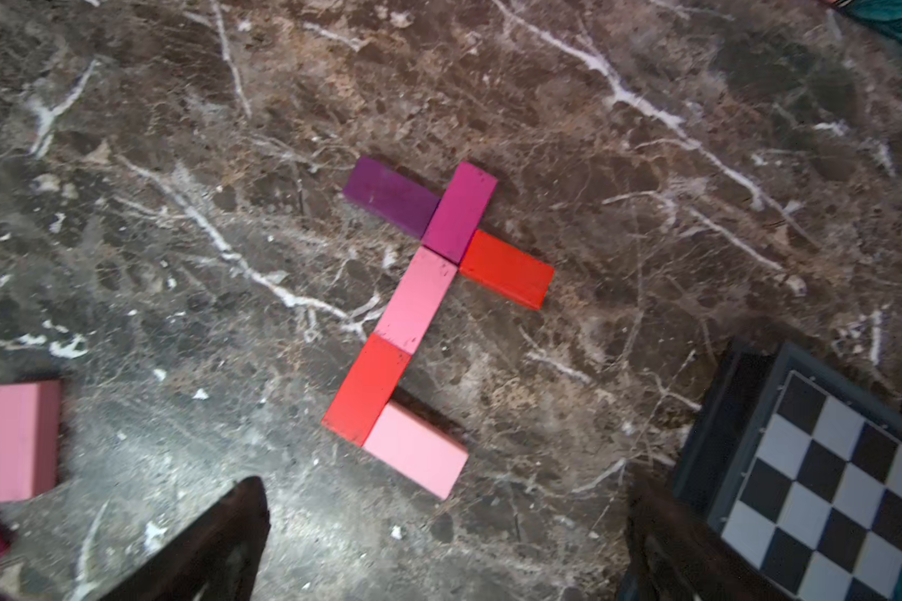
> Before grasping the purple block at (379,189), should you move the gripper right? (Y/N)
N
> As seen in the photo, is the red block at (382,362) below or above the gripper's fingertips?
above
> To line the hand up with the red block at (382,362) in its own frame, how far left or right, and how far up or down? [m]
0.041 left, then 0.055 down
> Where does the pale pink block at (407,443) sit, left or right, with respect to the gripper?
left
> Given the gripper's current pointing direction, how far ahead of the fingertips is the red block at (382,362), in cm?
12.3
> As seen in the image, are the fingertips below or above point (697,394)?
below
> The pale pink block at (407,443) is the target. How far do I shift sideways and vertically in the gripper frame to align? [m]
0.024 left, then 0.095 down
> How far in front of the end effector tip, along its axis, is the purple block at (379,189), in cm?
17.9
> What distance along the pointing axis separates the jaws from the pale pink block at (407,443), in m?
0.100
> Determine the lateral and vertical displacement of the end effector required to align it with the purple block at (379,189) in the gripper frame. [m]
0.045 left, then 0.034 up
